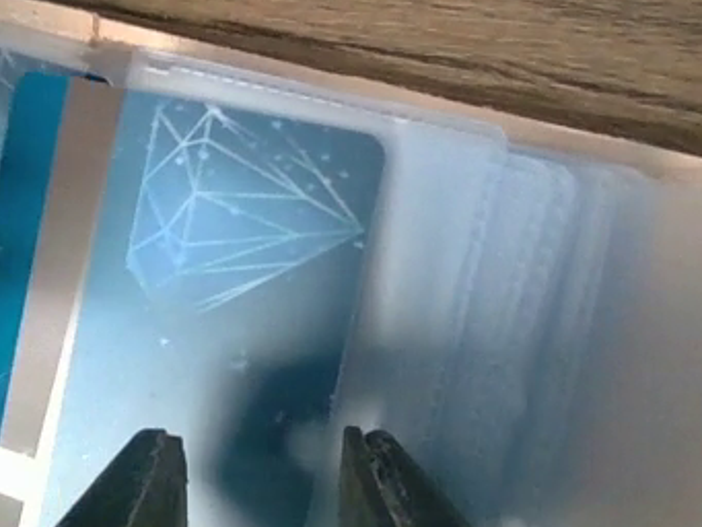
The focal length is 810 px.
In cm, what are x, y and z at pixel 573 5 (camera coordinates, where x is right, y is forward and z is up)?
(2.7, 9.9, 3.2)

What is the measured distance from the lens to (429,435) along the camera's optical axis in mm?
94

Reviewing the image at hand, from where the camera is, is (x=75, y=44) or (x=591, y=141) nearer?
(x=591, y=141)

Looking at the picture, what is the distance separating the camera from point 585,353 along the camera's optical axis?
0.291ft

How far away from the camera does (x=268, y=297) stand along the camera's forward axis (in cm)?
10.0

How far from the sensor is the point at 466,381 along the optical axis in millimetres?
92

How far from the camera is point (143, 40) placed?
118mm

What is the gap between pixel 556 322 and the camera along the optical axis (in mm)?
89

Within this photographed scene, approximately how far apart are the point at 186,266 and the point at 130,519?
39mm

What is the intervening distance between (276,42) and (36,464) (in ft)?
0.227

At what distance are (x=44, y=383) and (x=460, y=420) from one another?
57 mm

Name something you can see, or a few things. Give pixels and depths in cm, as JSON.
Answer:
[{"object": "sleeves", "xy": [237, 233], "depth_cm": 10.1}]

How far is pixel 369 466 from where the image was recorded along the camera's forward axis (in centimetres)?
8.6

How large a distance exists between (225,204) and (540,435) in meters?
0.045

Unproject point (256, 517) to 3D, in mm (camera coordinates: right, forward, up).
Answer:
(-12, 103, -32)

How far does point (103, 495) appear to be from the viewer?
7.5 cm
